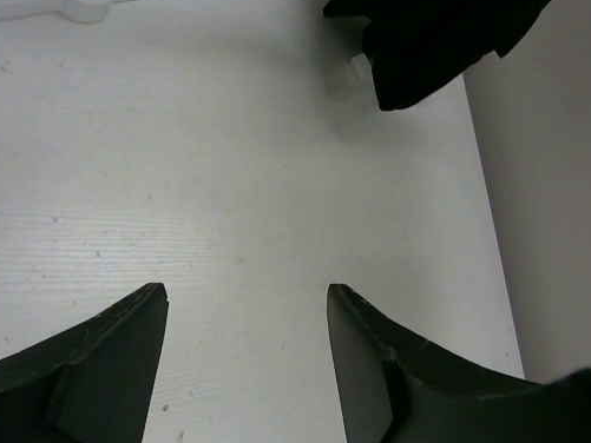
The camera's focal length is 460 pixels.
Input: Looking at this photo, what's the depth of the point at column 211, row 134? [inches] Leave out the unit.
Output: 17.2
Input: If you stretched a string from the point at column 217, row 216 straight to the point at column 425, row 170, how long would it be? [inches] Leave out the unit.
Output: 13.6
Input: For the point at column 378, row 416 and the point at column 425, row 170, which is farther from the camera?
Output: point at column 425, row 170
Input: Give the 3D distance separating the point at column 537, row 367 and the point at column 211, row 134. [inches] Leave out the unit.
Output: 24.3
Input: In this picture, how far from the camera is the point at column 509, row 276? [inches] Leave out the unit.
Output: 29.4
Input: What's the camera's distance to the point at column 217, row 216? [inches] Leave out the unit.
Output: 16.6
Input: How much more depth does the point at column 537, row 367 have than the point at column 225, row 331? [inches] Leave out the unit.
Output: 12.3
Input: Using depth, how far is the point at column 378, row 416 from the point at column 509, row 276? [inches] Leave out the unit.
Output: 29.2
